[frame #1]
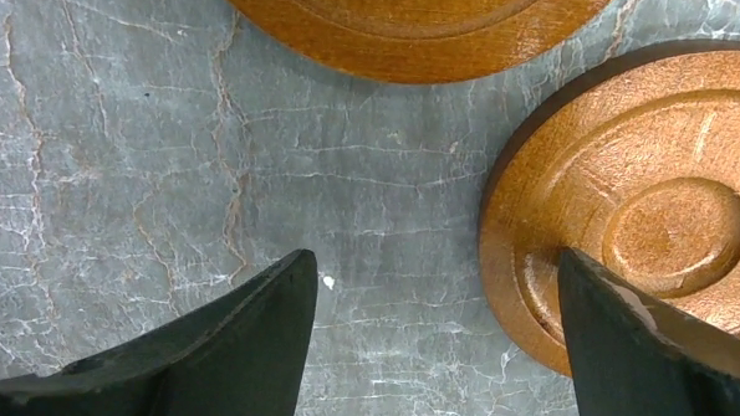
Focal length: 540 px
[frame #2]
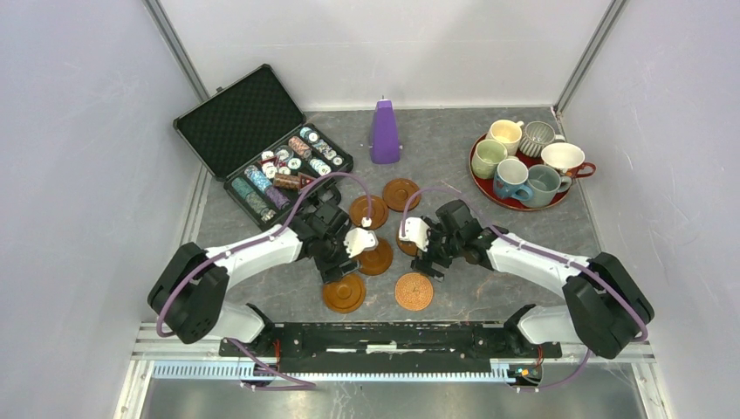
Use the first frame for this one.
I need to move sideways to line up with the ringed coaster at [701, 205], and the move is 7.3 cm to the right.
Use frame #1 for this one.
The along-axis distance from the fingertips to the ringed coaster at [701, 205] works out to 1.0 cm.
